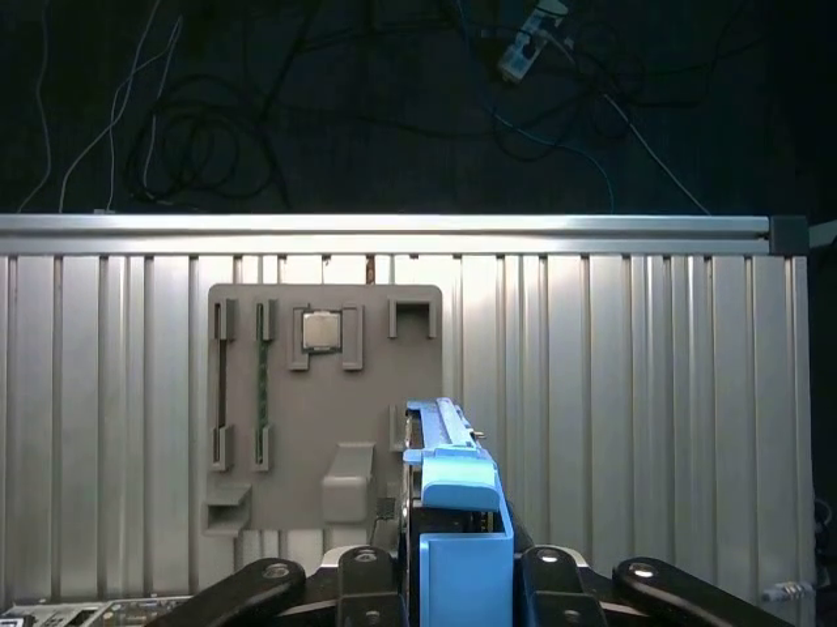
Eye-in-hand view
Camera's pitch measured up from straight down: 4°
